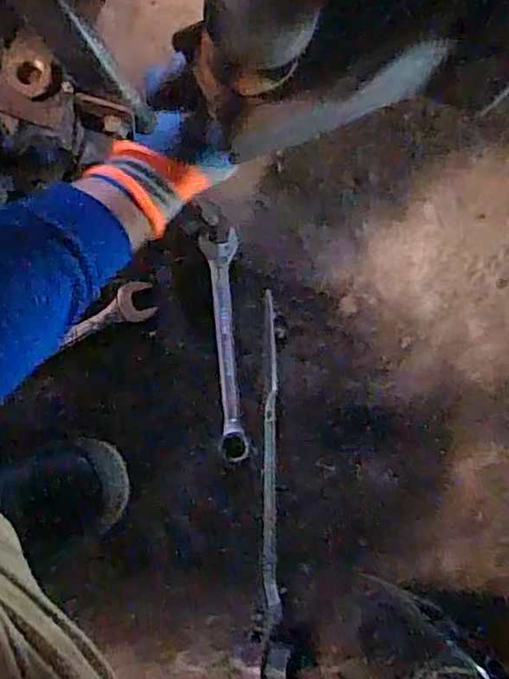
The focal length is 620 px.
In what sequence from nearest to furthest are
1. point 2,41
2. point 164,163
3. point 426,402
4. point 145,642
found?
point 2,41, point 164,163, point 145,642, point 426,402

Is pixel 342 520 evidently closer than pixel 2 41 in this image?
No

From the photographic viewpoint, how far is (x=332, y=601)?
2.010 ft

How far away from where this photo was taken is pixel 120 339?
0.638m

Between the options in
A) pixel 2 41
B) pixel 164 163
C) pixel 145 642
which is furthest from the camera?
pixel 145 642

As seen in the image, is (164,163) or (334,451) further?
(334,451)

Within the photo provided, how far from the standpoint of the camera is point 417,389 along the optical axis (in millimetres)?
671

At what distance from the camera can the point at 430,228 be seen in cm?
68.6

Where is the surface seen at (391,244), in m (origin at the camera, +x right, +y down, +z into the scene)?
(0.145, -0.102, 0.681)

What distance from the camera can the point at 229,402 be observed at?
2.085 feet

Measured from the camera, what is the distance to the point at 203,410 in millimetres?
635

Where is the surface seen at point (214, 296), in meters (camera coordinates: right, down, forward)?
(-0.042, -0.045, 0.646)

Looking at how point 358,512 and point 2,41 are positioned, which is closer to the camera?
point 2,41

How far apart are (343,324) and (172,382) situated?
0.621 ft

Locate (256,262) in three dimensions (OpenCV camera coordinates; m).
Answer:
(0.001, -0.083, 0.660)

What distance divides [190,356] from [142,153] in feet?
0.869

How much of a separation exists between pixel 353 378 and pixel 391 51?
13.85 inches

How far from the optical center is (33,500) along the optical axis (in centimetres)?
56.4

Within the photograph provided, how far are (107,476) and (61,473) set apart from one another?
4.3 cm

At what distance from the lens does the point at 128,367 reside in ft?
2.090

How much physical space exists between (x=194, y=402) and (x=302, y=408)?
0.360 feet

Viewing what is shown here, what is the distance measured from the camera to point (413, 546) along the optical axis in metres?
0.650

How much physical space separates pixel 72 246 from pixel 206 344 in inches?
10.95
